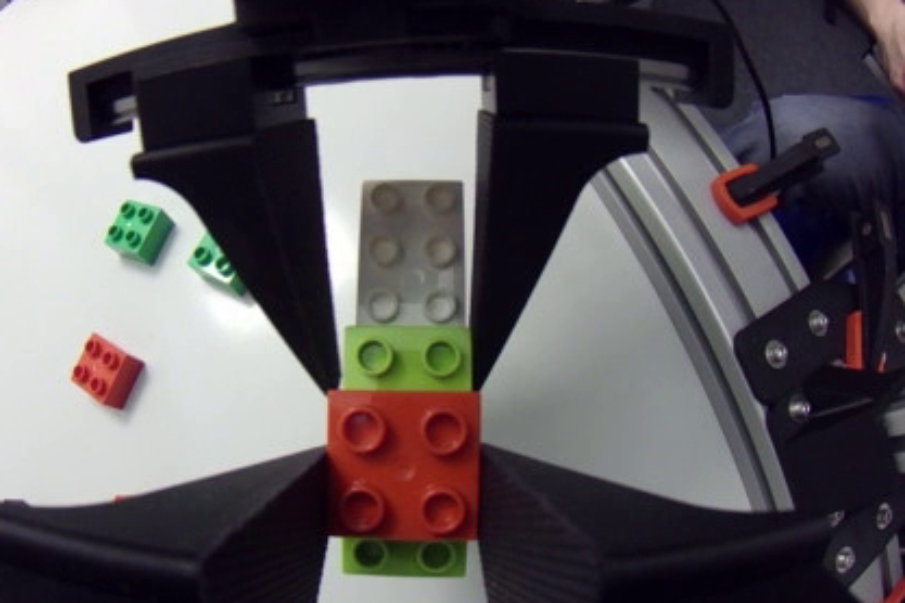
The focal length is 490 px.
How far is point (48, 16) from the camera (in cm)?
39.9
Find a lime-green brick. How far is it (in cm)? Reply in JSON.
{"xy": [400, 358], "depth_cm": 12.2}
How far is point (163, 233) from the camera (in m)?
0.27
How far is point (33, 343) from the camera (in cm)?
26.3
